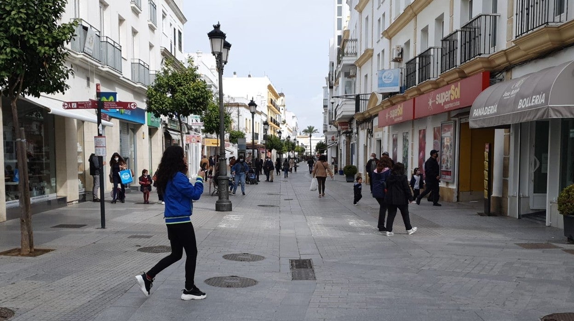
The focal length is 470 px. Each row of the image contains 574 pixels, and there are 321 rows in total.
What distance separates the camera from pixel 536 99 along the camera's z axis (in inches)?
348

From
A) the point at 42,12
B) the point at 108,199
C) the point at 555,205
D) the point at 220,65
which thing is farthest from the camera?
the point at 108,199

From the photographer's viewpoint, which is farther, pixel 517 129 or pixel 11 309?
pixel 517 129

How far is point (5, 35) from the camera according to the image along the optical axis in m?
6.72

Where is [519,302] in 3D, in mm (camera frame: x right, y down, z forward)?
(2524, 1543, 5090)

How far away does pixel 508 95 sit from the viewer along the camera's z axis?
10180 millimetres

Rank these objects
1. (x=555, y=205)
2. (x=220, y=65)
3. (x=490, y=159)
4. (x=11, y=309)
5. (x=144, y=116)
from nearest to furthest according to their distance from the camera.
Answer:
1. (x=11, y=309)
2. (x=555, y=205)
3. (x=490, y=159)
4. (x=220, y=65)
5. (x=144, y=116)

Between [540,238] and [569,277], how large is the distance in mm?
3088

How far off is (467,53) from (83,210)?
472 inches

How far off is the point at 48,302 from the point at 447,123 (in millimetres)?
13879

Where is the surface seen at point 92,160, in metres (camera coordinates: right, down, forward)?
(-6.35, 0.01, 15.27)

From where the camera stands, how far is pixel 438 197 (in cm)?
1496

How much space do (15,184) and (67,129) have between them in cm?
326

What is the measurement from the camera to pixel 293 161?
52344 millimetres

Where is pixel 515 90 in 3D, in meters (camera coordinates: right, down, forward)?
(4.85, -1.49, 9.95)

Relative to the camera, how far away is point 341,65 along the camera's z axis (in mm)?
34375

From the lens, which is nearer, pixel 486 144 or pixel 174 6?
pixel 486 144

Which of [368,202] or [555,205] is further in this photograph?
[368,202]

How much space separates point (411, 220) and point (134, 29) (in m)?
15.8

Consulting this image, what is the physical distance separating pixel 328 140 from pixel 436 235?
55.9 m

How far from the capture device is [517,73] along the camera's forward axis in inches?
445

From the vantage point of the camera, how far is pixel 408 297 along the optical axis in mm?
5320

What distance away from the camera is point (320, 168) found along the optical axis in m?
18.4
